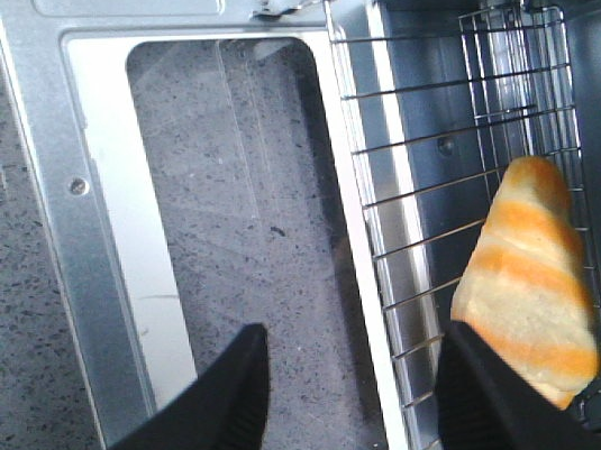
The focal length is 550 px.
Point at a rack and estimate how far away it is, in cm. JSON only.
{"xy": [488, 69], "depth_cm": 37.3}
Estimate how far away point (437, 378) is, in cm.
11.5
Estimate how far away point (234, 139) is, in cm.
28.6
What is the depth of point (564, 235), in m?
0.27
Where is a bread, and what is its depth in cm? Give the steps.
Pixel: (522, 294)
Opposite edges: (453, 299), (582, 275)
Span in the image = √((582 - 453)² + (299 - 275)²) = 131 px
Actual span ≈ 6.4 cm
Distance = focal length × actual span / span in the image = 550 × 6.4 / 131 = 26.9 cm
